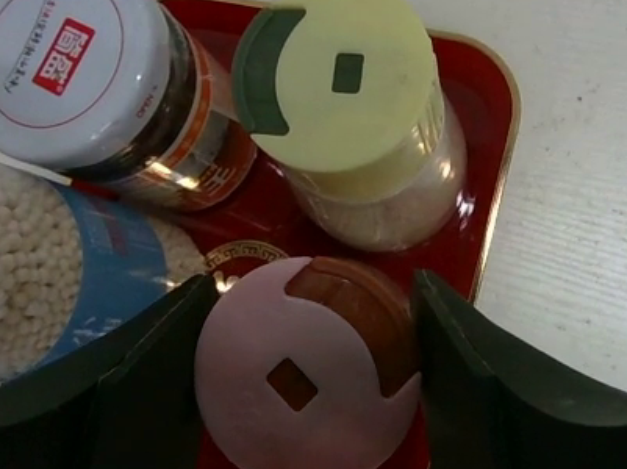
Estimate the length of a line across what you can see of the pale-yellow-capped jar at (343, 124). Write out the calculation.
Actual size ≈ 4.0 cm
Endpoints: (284, 168), (435, 59)
Size in the image = √((435 − 284)² + (168 − 59)²) = 186 px
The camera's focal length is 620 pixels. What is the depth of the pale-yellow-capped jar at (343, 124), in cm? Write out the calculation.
Depth = focal length × actual size / size in the image = 620 × 4.0 / 186 = 13.3 cm
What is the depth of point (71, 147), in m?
0.16
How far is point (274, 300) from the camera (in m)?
0.12
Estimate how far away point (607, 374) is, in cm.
21.6
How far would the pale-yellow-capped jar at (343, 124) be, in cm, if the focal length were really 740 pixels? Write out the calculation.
Depth = focal length × actual size / size in the image = 740 × 4.0 / 186 = 15.9 cm
